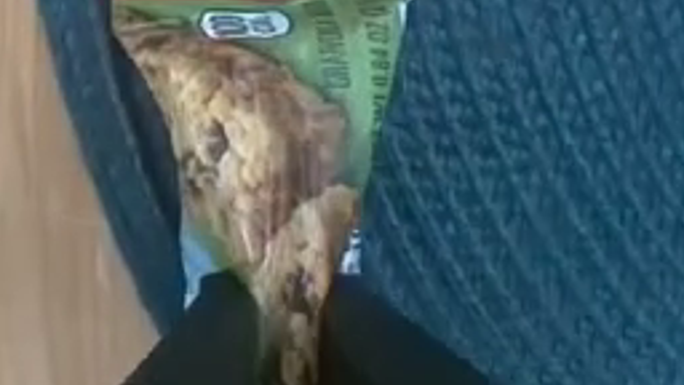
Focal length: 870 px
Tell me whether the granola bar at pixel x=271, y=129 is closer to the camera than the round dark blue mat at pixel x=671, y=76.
Yes.
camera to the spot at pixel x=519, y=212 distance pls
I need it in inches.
About 5.4 inches from the camera.
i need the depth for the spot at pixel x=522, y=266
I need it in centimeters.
13.8 centimeters or so.
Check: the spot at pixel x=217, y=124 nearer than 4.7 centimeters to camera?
No.
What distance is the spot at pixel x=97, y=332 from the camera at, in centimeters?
It's 12.4 centimeters away.
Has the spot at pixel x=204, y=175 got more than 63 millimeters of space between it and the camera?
Yes.
